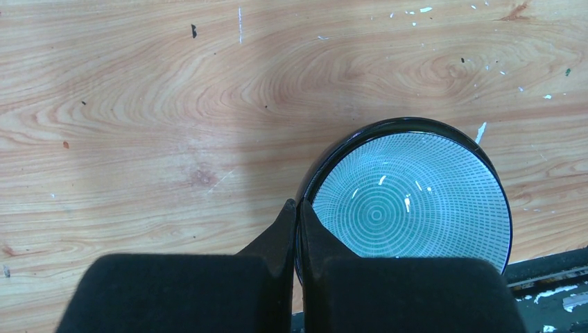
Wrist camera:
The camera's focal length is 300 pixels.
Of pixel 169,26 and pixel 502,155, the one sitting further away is pixel 502,155.
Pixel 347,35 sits 20.7 cm from the camera.
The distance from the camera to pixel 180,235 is 20.8 cm.
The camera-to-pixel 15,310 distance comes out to 19.8 cm.
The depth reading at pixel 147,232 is 20.4 cm.
